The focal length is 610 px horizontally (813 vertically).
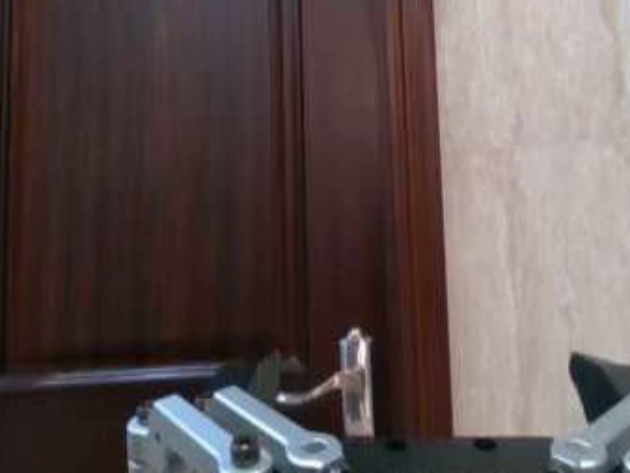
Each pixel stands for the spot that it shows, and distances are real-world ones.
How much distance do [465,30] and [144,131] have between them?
463 millimetres

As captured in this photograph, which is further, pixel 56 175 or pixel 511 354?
pixel 56 175

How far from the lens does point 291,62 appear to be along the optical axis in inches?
34.04

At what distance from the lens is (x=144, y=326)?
888mm

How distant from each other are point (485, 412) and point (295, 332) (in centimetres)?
27.4

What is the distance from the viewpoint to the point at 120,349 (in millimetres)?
893

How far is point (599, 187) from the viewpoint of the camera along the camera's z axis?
28.09 inches

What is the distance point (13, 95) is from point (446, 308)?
65.7 centimetres

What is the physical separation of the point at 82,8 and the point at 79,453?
18.50 inches

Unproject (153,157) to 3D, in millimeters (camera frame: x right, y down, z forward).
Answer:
(-224, -87, 891)

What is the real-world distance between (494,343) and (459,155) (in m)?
0.178

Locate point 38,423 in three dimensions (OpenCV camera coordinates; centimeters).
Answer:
(-37.3, 18.9, 90.1)

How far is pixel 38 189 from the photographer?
35.92 inches

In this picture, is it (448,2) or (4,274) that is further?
(4,274)

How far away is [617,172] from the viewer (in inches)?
27.98

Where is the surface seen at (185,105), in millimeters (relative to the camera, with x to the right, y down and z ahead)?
(-181, -143, 886)

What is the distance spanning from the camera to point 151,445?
0.158 meters

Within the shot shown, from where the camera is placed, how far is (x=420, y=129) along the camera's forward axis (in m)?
0.722

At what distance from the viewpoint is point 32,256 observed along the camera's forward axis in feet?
2.989

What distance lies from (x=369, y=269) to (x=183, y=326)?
265 mm

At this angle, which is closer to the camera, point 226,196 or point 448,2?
point 448,2
